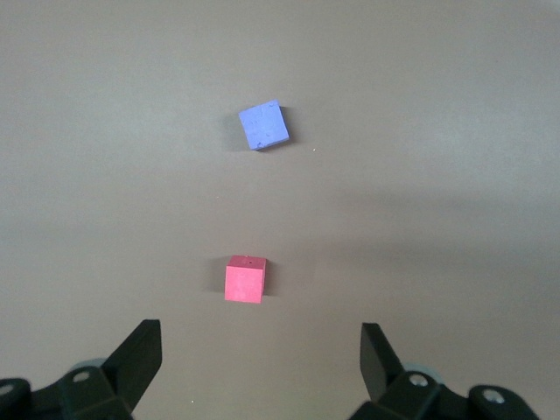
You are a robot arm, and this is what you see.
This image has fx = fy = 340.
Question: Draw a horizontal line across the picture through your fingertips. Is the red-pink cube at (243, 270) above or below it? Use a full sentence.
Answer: In the picture, the red-pink cube at (243, 270) is above the fingertips.

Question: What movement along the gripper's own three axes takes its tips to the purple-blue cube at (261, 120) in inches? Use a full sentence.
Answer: The fingertips need to go 0.9 in to the left, 6.7 in up and 14.0 in forward.

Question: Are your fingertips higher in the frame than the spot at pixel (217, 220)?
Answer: No.

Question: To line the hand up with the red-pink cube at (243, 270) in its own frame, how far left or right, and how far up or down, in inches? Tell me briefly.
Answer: Shift 2.1 in to the left and 2.4 in down.

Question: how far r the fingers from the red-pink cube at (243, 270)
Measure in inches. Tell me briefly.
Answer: Approximately 15.1 in.

